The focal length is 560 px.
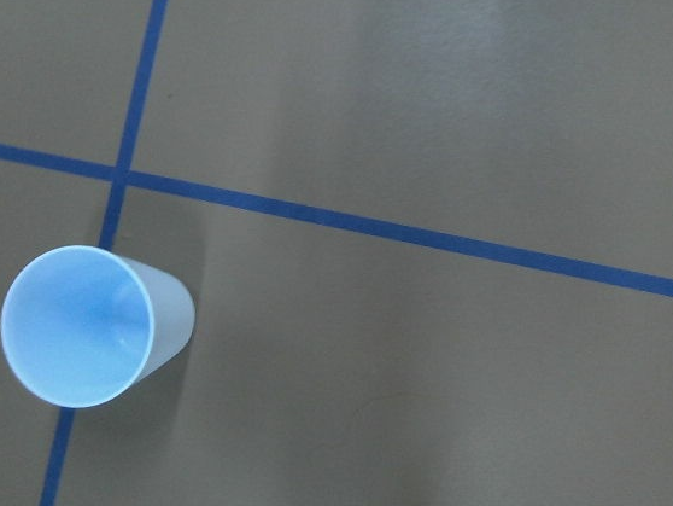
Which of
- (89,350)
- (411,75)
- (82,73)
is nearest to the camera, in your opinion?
(89,350)

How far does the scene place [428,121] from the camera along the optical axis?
0.324m

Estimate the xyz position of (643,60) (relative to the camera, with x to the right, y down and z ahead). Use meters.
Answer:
(0.173, -0.108, 0.309)

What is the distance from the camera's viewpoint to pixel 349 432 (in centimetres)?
32.6

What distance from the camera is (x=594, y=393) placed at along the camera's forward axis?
1.016 feet

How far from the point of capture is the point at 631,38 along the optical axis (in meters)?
0.310

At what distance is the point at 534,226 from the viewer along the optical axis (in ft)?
1.034

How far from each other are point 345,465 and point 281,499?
4.3 cm

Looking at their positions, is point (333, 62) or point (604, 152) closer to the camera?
point (604, 152)

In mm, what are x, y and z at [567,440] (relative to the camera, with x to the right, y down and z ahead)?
(129, 105, 311)

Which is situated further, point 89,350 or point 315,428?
point 315,428

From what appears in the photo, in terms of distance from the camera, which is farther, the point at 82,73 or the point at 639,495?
the point at 82,73

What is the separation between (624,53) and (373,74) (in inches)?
5.61

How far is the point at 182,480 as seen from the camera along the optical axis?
0.338 m

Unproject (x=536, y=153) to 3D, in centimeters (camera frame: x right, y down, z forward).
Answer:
(11.4, -5.7, 31.6)

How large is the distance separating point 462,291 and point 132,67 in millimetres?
245

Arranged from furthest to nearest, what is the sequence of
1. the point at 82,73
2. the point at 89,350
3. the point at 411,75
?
1. the point at 82,73
2. the point at 411,75
3. the point at 89,350

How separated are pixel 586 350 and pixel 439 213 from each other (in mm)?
112

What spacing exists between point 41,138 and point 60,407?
170 millimetres

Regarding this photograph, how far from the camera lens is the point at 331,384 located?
328 mm

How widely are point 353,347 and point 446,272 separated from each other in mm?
70

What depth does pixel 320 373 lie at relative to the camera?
32.9 cm

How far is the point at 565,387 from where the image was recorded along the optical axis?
31.2 cm
